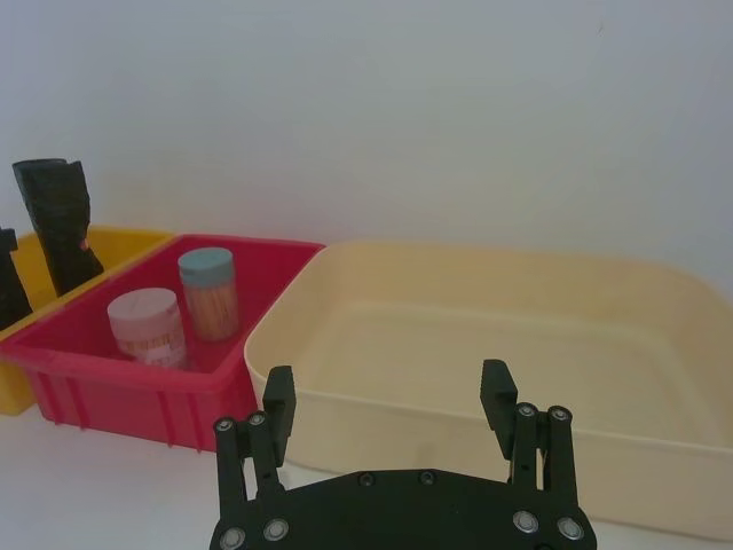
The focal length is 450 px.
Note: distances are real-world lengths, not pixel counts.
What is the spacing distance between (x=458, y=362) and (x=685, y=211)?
27.2 cm

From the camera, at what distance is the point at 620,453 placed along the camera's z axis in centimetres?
22.6

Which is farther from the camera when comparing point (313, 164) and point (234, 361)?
point (313, 164)

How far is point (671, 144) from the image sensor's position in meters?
0.414

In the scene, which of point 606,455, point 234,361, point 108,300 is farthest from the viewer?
point 108,300

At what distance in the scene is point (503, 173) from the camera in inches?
18.43

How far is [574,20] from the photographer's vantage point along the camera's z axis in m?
0.394

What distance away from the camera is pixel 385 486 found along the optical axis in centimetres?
11.1

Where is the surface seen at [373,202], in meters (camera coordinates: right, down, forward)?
(0.006, -0.085, 0.528)

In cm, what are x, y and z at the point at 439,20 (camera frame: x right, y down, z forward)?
(6.7, -24.2, 42.4)

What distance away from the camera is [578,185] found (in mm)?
450

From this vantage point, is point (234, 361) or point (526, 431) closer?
point (526, 431)

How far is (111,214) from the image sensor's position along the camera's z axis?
596mm

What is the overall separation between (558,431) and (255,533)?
9.4 cm

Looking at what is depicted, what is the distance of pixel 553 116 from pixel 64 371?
459 millimetres

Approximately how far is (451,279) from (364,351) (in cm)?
11.5

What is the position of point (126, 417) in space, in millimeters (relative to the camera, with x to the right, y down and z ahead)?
(-176, 104, 325)

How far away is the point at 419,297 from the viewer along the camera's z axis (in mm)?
461

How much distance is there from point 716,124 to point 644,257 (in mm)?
135

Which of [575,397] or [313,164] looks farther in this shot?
[313,164]

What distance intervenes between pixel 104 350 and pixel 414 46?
1.329 feet

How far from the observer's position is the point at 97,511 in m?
0.281

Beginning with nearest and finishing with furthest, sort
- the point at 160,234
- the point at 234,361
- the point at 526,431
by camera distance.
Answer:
1. the point at 526,431
2. the point at 234,361
3. the point at 160,234
